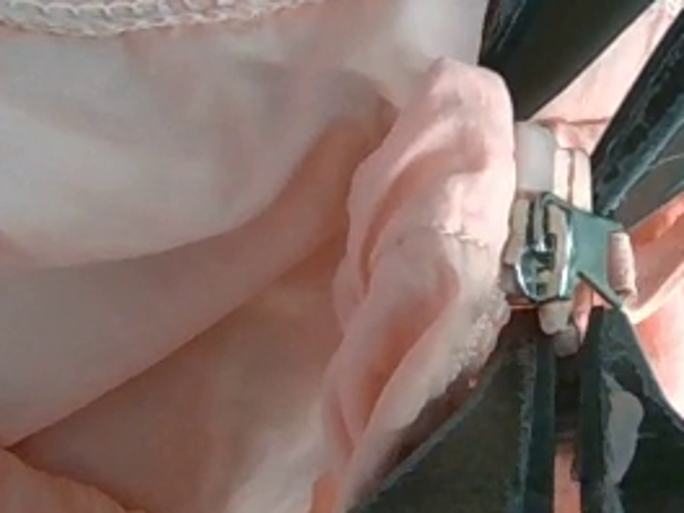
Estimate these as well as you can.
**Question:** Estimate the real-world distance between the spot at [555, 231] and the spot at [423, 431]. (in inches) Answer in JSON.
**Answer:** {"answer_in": 1.2}

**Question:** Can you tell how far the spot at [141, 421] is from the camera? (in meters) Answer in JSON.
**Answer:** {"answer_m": 0.147}

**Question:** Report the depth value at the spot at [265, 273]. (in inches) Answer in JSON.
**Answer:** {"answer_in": 5.4}

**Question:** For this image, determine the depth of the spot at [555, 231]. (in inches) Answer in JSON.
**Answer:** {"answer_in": 5.0}

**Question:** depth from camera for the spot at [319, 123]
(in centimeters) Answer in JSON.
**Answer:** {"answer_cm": 12.9}

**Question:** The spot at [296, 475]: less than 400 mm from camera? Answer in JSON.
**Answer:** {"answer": true}

